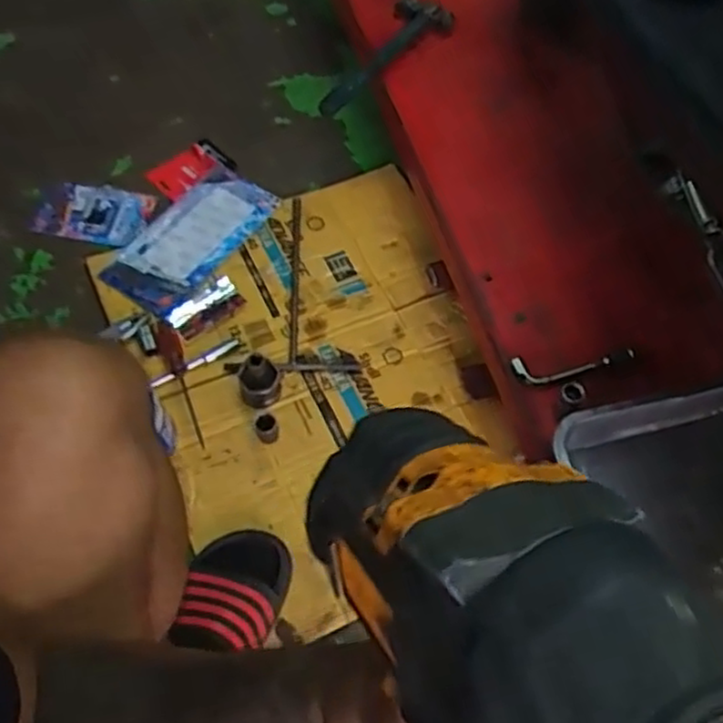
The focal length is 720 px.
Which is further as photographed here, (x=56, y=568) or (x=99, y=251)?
(x=99, y=251)

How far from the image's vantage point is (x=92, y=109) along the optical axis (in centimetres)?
129.9

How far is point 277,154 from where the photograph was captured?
1237mm

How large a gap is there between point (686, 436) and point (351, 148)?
70.6 centimetres

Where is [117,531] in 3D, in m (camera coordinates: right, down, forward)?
(-0.152, 0.106, 0.448)

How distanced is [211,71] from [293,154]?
280 mm

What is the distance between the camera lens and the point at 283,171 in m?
1.240

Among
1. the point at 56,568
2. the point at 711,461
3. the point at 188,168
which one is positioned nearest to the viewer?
the point at 56,568

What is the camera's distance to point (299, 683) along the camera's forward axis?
31.6cm

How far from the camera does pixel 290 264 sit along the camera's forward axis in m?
1.058

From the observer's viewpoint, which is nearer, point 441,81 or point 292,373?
point 292,373

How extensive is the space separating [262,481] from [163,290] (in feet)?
1.057

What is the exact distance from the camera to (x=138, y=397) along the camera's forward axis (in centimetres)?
44.8

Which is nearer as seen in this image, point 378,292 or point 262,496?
point 262,496

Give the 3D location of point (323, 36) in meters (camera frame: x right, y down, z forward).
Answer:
(-0.070, -0.603, 1.340)

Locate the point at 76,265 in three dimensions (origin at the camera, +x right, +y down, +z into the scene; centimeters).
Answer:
(-41.0, -13.8, 103.6)

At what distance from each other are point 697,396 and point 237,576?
526mm

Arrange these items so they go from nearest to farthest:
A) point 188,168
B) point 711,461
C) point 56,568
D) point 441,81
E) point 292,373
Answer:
point 56,568, point 711,461, point 292,373, point 441,81, point 188,168

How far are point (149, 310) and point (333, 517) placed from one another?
2.644 ft

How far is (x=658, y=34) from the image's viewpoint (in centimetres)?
78.2

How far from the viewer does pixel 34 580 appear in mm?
421

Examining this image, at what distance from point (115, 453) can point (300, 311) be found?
1.935ft

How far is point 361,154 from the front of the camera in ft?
3.931
